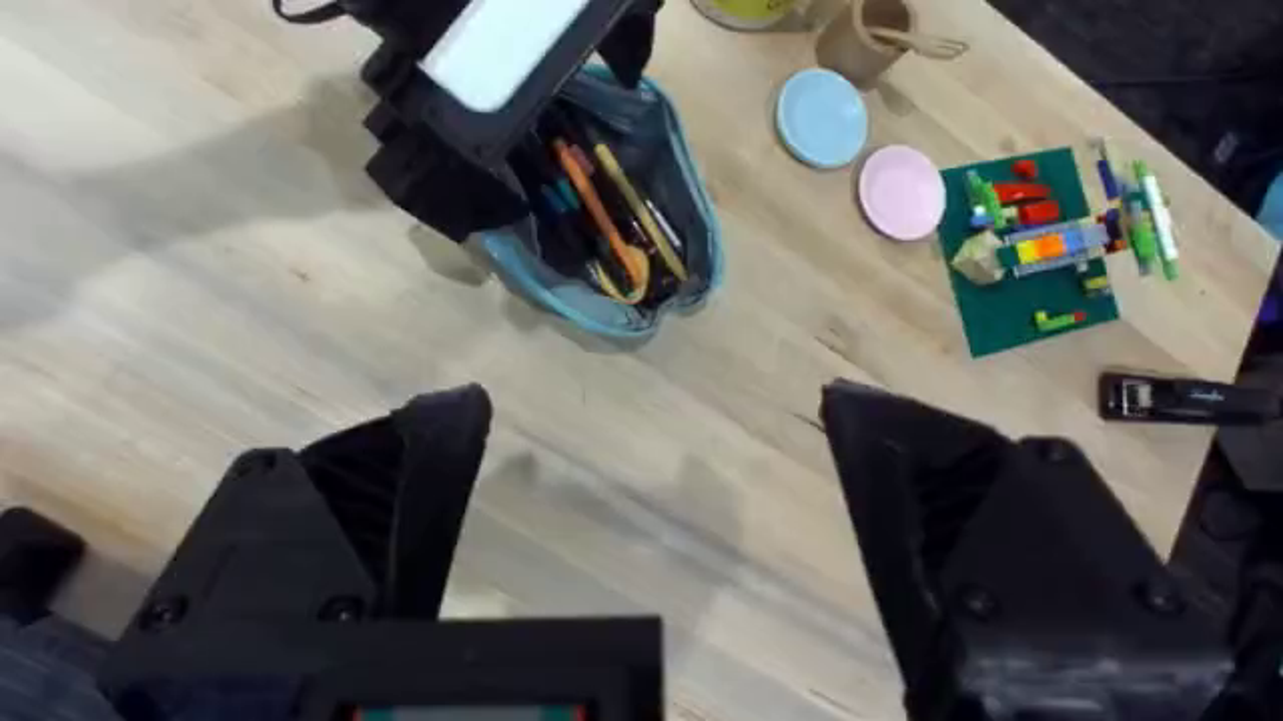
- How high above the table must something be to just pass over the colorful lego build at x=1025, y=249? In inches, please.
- 4.0 inches
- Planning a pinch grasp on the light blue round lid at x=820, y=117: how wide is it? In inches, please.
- 3.1 inches
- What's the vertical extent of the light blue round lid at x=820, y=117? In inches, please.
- 0.6 inches
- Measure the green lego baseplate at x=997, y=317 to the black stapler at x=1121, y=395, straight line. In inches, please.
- 5.0 inches
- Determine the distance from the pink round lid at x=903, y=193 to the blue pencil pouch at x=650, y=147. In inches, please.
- 9.2 inches
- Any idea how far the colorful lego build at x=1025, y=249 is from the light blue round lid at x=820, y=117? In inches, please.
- 7.3 inches
